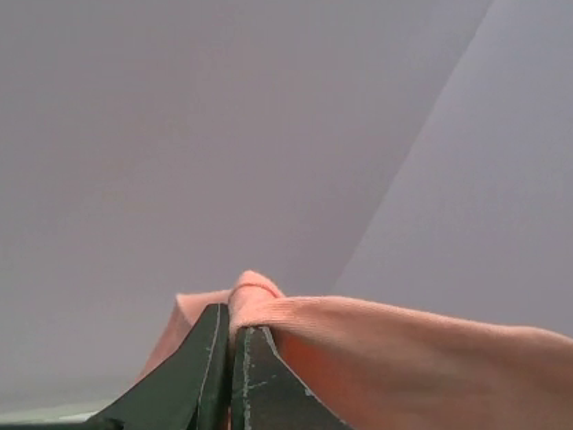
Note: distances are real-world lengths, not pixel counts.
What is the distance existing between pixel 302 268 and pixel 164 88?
475 millimetres

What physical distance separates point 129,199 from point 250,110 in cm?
20.0

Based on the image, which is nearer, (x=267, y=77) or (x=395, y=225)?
(x=267, y=77)

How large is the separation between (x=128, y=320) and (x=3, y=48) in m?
0.443

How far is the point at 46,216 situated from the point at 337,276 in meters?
0.608

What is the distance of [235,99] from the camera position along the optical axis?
2.301 ft

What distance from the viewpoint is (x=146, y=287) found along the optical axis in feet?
2.603

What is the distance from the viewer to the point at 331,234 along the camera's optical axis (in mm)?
990

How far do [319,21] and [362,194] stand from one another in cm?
35.7

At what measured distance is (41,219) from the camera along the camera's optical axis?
0.631m

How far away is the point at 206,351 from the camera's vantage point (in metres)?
0.105

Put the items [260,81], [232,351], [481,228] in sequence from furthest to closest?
[481,228] → [260,81] → [232,351]

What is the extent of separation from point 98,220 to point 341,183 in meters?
0.421

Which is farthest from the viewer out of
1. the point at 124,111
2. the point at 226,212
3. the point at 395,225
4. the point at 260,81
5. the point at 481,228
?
the point at 395,225

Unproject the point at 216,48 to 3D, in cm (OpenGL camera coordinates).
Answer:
(-8.5, 19.9, -64.4)

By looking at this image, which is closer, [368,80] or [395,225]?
[368,80]

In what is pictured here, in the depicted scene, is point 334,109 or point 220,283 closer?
point 334,109

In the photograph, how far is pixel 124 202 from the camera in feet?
2.255

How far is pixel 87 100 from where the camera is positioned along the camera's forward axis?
0.585 meters

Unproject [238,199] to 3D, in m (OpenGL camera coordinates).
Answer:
(-0.073, 0.022, -0.803)

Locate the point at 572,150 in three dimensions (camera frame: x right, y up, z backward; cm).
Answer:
(41.9, 9.4, -80.1)

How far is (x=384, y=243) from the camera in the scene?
3.342 ft

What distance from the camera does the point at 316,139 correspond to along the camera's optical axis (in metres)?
0.831
